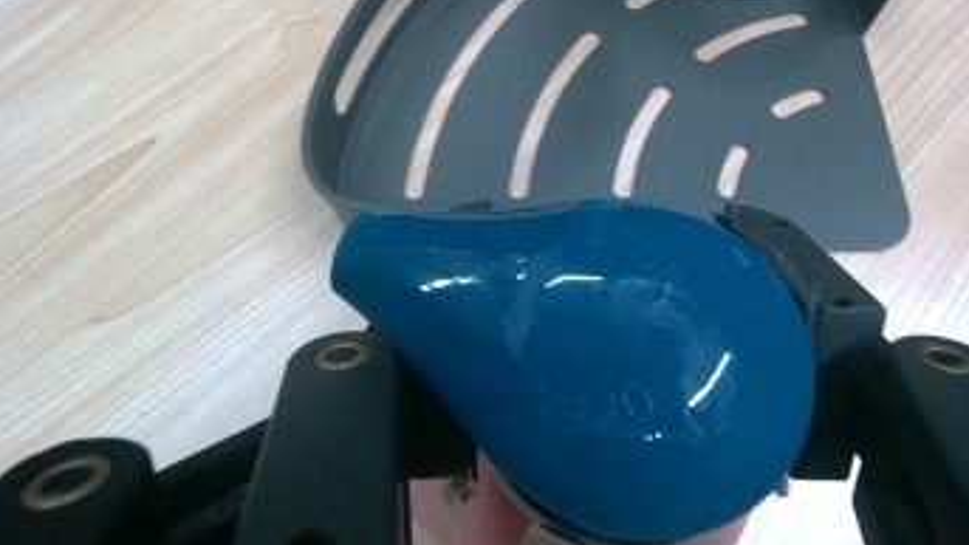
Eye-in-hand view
<question>what is distance of the dark grey slotted corner tray to the camera</question>
<answer>24.3 cm</answer>
<question>open gripper how much for the blue cap?</question>
<answer>4.8 cm</answer>
<question>distance from camera to the blue cap?</question>
<answer>7.1 cm</answer>
